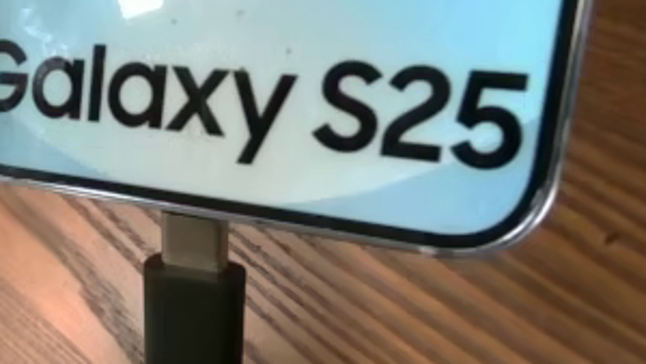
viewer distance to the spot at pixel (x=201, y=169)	0.07 metres
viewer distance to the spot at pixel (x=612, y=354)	0.18 metres
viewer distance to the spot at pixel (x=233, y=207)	0.07 metres
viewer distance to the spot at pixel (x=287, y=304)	0.22 metres
